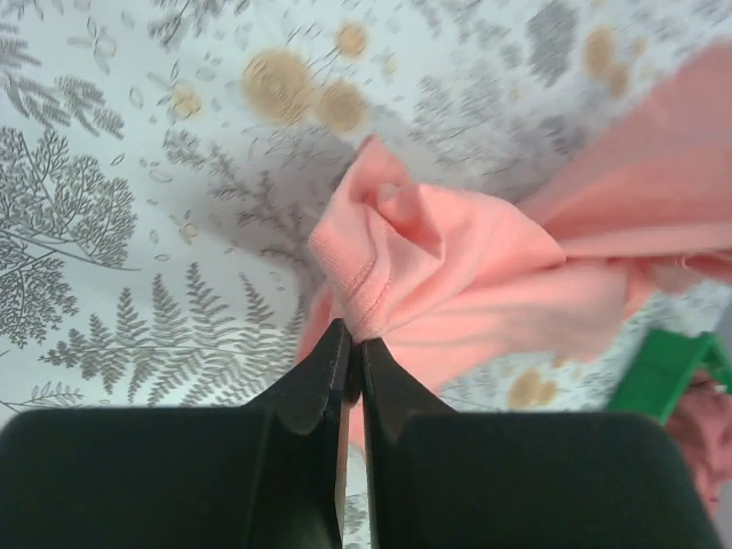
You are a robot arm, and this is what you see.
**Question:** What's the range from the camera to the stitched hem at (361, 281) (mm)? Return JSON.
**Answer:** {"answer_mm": 154}

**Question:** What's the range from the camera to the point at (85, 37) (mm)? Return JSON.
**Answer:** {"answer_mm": 201}

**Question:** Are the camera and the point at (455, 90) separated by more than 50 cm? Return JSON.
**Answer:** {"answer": false}

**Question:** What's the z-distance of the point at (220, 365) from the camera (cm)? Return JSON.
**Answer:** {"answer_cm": 28}

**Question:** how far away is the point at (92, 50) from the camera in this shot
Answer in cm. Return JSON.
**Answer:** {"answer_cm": 20}

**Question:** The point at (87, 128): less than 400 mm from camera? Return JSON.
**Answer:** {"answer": true}

